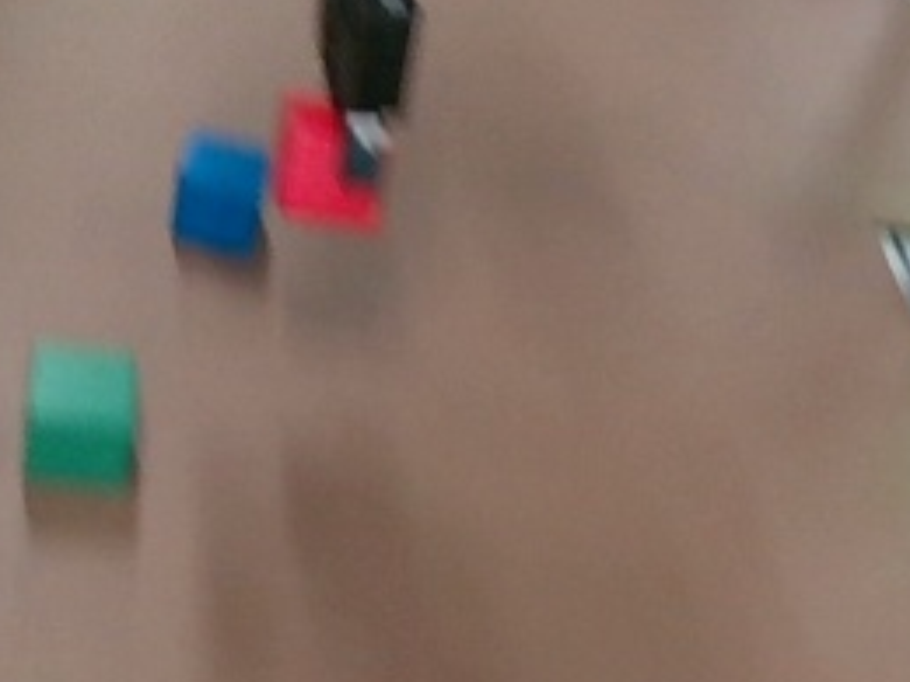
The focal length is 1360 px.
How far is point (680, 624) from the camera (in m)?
0.762
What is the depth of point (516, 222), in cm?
99.9
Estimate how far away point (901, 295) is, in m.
1.103
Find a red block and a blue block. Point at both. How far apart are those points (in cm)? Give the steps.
Red block: pixel (320, 194), depth ≈ 68.8 cm
Blue block: pixel (225, 169), depth ≈ 82.1 cm
Gap across the image ≈ 9.3 cm
Depth gap = 82.1 - 68.8 = 13.3 cm
Straight-line distance = √(gap across the image² + depth gap²) = √(9.3² + 13.3²) = 16.2 cm
